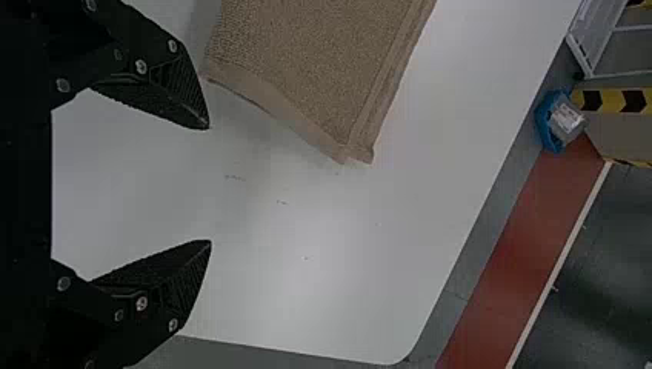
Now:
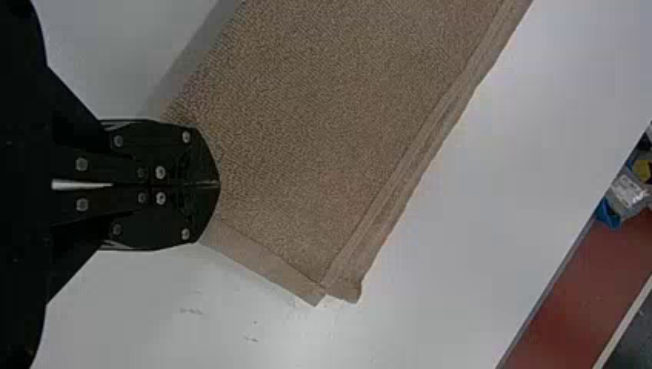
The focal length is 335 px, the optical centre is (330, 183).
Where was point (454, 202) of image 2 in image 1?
[427, 85]
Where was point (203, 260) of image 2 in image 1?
[240, 133]
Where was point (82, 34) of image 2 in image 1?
out of view
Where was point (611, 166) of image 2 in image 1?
[546, 56]
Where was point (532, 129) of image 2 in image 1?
[483, 23]
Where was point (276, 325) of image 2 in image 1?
[301, 191]
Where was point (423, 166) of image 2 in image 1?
[402, 50]
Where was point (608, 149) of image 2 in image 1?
[542, 41]
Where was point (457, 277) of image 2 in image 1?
[436, 151]
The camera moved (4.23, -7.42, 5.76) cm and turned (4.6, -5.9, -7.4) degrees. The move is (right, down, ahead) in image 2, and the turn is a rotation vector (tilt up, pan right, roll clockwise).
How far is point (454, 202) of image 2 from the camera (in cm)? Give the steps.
Match in image 1: (427, 85)
Lens distortion: small
Without the rotation = (427, 85) rotated by (-4.6, 5.9, 7.4) degrees = (474, 126)
Shift in y = 126 - 202 = -76 px
Pixels from centre = 126 - 183 = -57 px
Depth = (focal length * move down - pixels from centre * move ahead) / shift = (335 * (-7.42) - (-57) * 5.76) / (-76) = (-2485.7 - (-328.32)) / (-76) = -2157.38 / (-76) = 28.4 cm
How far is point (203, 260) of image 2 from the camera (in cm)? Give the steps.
Match in image 1: (240, 133)
Lens distortion: small
Without the rotation = (240, 133) rotated by (-4.6, 5.9, 7.4) degrees = (282, 152)
Shift in y = 152 - 260 = -108 px
Pixels from centre = 152 - 183 = -31 px
Depth = (focal length * move down - pixels from centre * move ahead) / shift = (335 * (-7.42) - (-31) * 5.76) / (-108) = (-2485.7 - (-178.56)) / (-108) = -2307.14 / (-108) = 21.4 cm
